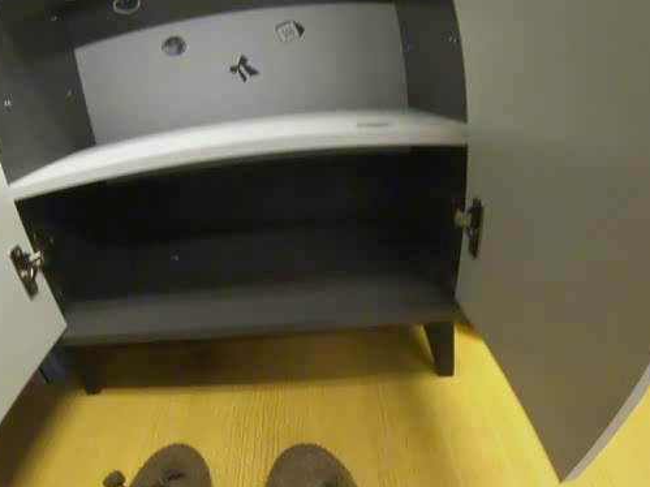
The depth of point x=498, y=44 is 269 mm.
The estimated depth of point x=477, y=224 from the camera is 372 mm.
Measured from the camera, point x=508, y=409 is 415 mm away.
